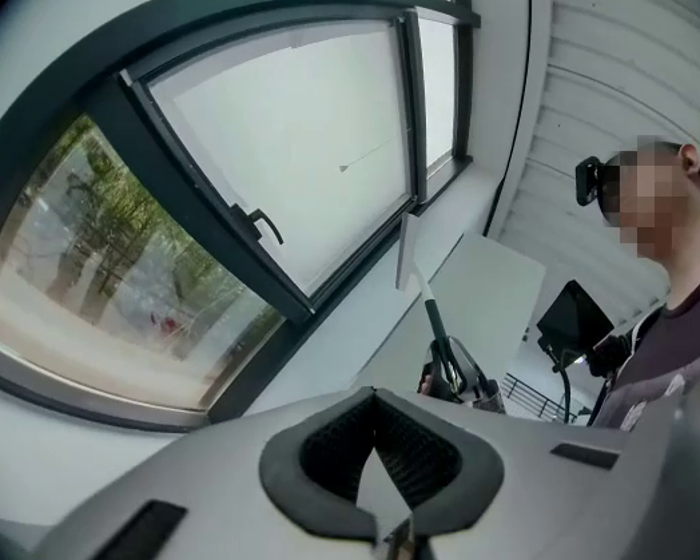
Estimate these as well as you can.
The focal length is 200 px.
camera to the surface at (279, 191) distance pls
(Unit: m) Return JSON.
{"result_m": 0.57}
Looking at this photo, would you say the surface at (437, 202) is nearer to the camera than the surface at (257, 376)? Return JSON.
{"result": false}
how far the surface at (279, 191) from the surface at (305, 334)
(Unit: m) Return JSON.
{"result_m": 0.52}
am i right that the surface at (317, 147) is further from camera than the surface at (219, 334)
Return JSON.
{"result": false}
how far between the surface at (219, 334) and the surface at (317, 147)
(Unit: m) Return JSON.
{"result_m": 0.73}
